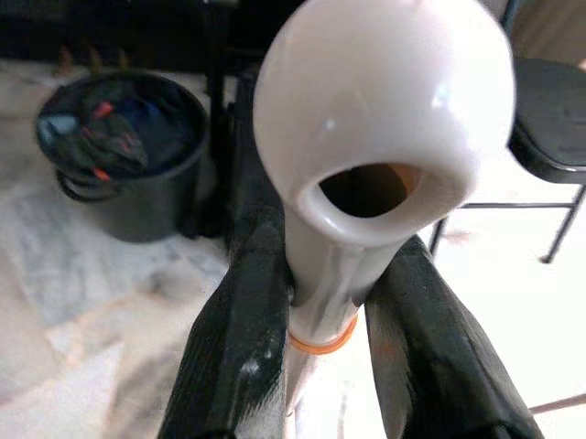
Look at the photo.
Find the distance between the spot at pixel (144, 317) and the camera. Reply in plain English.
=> The spot at pixel (144, 317) lies at roughly 75.8 cm from the camera.
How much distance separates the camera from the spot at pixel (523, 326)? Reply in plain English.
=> As far as I can tell, the spot at pixel (523, 326) is 91.0 cm from the camera.
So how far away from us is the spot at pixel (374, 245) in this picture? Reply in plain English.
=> In camera coordinates, the spot at pixel (374, 245) has a depth of 6.3 cm.
